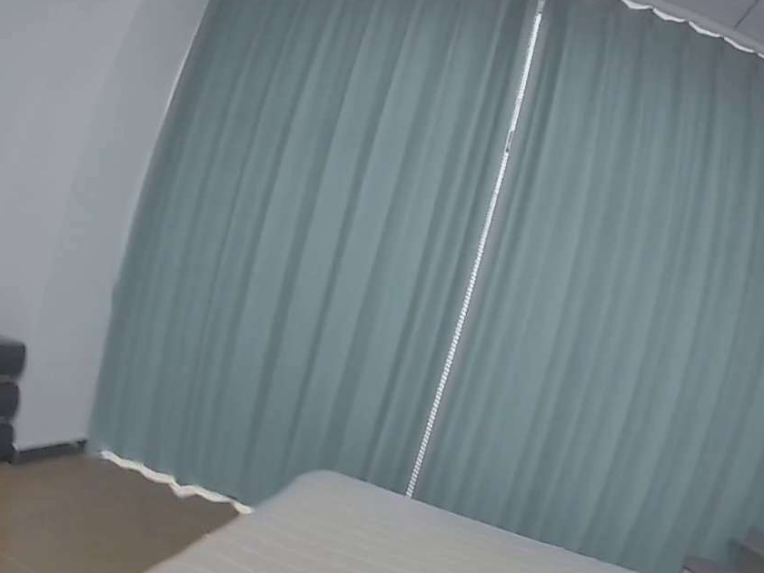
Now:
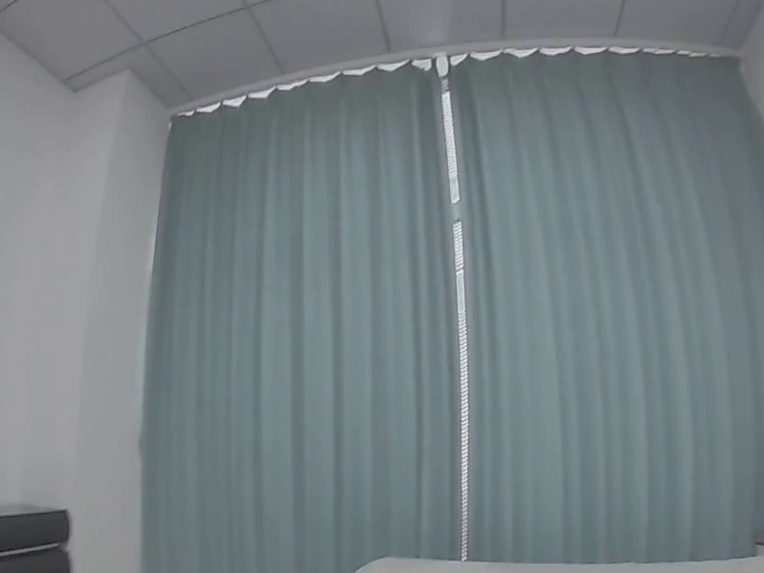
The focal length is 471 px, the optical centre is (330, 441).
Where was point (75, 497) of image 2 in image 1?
[37, 332]
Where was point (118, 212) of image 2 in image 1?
[148, 40]
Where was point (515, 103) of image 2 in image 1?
[607, 53]
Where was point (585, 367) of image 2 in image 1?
[585, 343]
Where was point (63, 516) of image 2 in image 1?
[20, 350]
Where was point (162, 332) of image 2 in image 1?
[164, 178]
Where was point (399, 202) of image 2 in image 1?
[452, 110]
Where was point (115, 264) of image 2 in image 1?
[131, 95]
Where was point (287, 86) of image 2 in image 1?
out of view
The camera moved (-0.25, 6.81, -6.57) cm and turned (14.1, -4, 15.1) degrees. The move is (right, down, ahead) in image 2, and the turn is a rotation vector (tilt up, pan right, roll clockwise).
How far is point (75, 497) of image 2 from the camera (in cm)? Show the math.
Match in image 1: (37, 332)
Lens distortion: too large to triangulate
Estimated depth ≈ 196.7 cm
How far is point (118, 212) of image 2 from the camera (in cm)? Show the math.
Match in image 1: (148, 40)
Lens distortion: too large to triangulate
Estimated depth ≈ 216.4 cm
